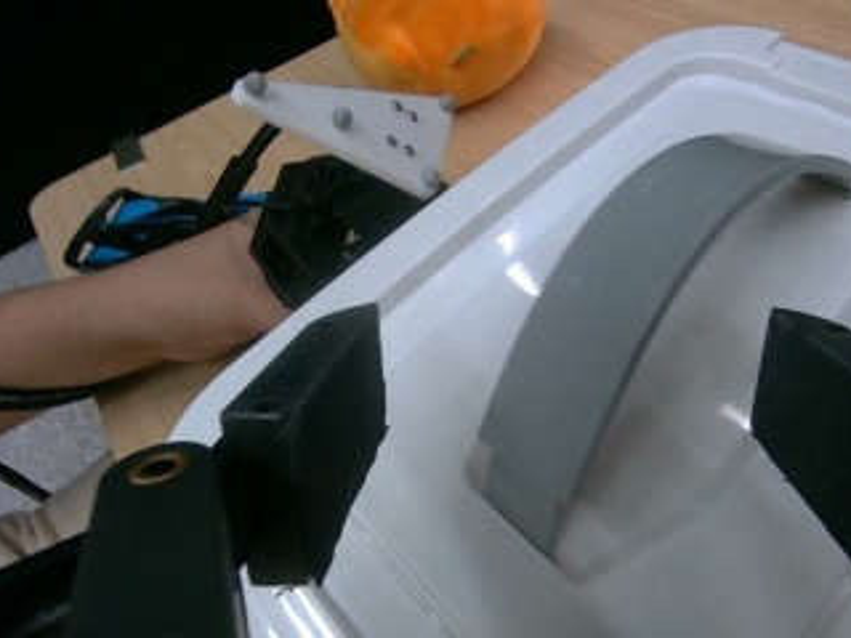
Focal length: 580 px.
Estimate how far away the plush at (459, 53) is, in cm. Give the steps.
Actual size ~ 12.9 cm
Opposite edges: (347, 53), (530, 53)
Size in pixels = 530 - 347 = 183 px
Distance = focal length * actual size / size in pixels = 580 * 12.9 / 183 = 40.9 cm
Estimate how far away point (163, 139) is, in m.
0.472
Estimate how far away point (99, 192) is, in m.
0.439
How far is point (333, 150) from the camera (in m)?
0.191
